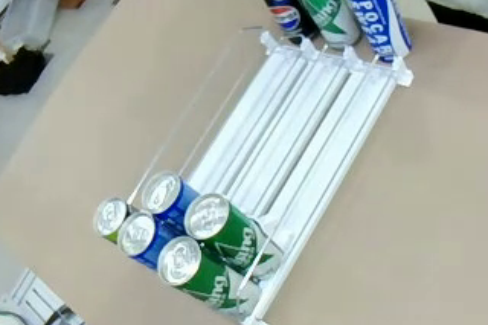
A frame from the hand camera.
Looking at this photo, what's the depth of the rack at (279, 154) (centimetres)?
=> 72.5cm
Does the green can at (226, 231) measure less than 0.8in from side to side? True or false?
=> false
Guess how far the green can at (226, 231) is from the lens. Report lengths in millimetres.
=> 550mm
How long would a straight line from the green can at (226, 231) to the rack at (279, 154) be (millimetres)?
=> 206mm
